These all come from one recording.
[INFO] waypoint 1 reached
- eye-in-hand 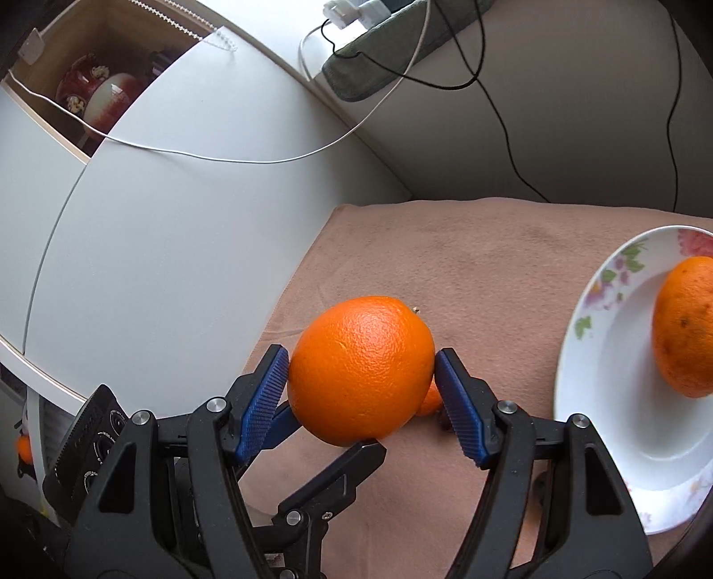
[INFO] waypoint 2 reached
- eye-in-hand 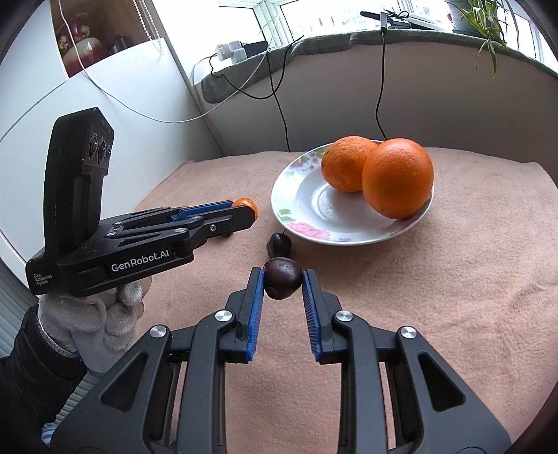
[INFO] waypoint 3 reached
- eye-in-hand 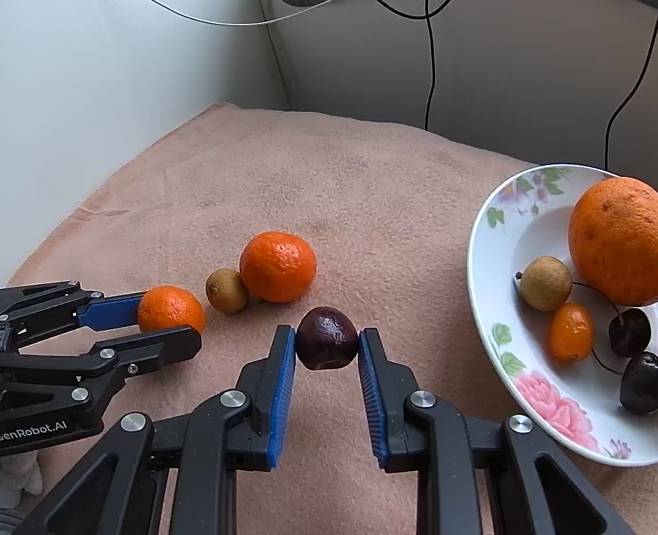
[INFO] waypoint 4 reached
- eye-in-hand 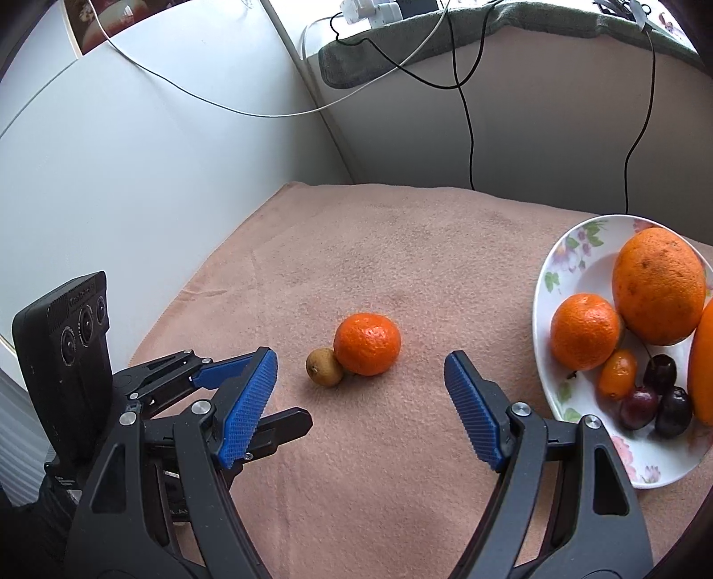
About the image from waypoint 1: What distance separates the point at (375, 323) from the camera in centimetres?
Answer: 11.0 cm.
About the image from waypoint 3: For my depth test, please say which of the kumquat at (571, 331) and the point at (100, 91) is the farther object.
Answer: The point at (100, 91).
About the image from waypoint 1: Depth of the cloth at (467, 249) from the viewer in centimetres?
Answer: 23.4 cm.
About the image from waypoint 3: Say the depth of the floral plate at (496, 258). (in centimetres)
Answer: 14.4 cm.
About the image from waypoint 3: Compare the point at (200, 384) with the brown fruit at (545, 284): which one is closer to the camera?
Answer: The brown fruit at (545, 284).
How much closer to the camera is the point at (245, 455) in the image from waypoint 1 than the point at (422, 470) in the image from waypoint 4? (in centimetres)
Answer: 5.8 cm.
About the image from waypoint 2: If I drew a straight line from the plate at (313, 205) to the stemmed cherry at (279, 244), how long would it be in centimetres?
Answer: 6.9 cm.
